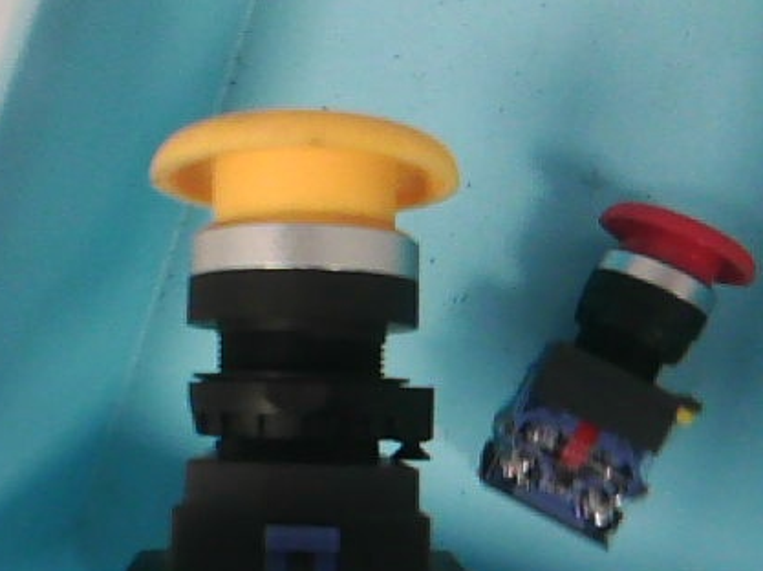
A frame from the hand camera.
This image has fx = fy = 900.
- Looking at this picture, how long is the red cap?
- 38 millimetres
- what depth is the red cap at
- 221 millimetres
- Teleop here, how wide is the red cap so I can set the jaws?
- 12 millimetres
